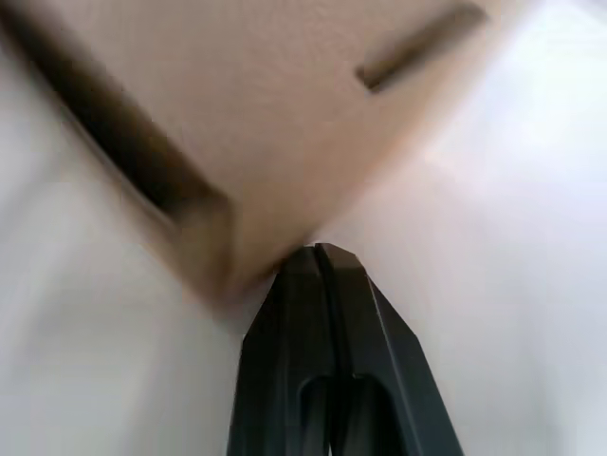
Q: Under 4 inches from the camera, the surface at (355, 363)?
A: Yes.
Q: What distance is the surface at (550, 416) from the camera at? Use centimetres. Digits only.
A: 8.2
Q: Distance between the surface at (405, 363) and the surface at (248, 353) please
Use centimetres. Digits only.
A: 2.5
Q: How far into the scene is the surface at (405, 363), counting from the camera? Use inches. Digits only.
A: 2.3
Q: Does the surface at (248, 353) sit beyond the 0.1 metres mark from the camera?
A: No.
